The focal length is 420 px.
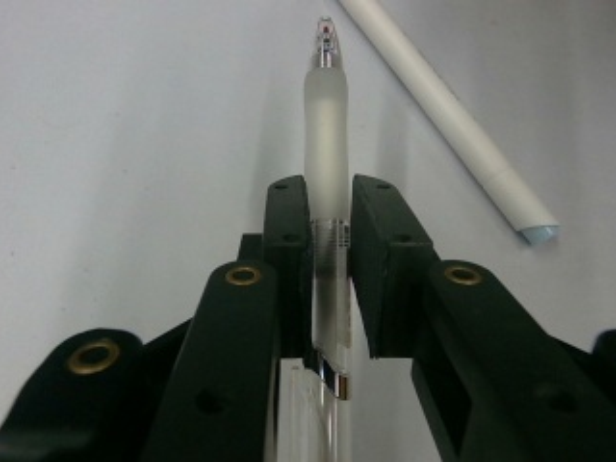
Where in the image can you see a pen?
(326, 124)

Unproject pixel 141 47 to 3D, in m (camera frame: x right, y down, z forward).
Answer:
(-0.076, -0.084, 0.188)

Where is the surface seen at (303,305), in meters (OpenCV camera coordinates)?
(-0.001, 0.015, 0.083)

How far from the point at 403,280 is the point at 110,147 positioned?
145mm

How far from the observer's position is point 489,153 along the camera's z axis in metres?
0.156

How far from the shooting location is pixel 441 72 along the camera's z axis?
0.181 metres

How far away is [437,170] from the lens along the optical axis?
0.165 m

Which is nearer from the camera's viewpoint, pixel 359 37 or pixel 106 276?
pixel 106 276

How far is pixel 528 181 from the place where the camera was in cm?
16.3

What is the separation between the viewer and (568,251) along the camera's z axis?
6.06 inches

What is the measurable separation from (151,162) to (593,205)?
0.174 m

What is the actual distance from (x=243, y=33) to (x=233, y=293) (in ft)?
0.515

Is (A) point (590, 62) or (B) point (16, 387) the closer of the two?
(B) point (16, 387)

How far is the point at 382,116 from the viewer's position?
0.174m

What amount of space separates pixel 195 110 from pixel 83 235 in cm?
6.8

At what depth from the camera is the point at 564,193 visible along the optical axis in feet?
0.530

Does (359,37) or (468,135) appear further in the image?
(359,37)

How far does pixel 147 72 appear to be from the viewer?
0.603ft
